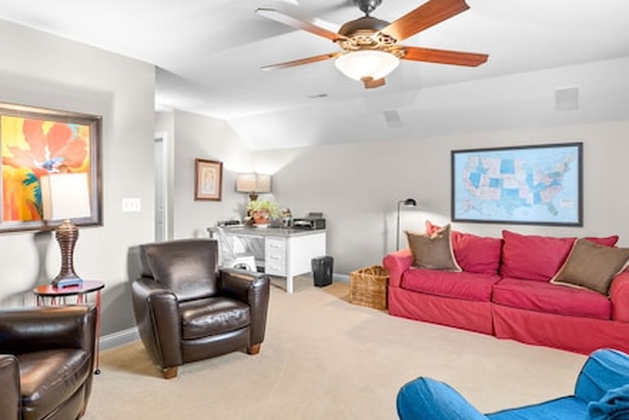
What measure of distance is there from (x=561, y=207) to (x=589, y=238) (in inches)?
19.7

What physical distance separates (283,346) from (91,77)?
8.82 ft

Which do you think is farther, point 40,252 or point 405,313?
point 405,313

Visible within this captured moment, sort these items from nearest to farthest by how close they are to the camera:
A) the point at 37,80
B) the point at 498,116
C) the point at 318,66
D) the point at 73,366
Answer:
the point at 73,366, the point at 37,80, the point at 318,66, the point at 498,116

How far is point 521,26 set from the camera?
106 inches

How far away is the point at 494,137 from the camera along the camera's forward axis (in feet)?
15.0

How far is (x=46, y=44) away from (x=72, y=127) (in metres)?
0.61

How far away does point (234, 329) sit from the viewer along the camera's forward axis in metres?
3.08

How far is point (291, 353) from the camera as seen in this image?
10.8 feet

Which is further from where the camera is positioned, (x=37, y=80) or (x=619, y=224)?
(x=619, y=224)

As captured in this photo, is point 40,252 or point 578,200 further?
point 578,200

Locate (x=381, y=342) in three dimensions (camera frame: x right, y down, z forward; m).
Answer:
(0.58, 1.13, 3.53)

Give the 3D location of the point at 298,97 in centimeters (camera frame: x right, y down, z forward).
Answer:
(-18, -136, 481)

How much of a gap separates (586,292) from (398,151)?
2.72m

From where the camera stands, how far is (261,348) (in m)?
3.40

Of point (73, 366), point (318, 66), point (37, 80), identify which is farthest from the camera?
point (318, 66)

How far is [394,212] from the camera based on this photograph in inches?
212

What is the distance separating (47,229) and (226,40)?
193 centimetres

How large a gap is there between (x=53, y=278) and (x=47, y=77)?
1493 millimetres

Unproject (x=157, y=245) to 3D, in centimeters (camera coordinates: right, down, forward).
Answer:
(-130, 29, 342)

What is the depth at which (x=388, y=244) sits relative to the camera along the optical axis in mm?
5446

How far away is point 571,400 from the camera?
1.64 meters

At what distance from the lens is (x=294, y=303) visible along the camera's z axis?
470cm
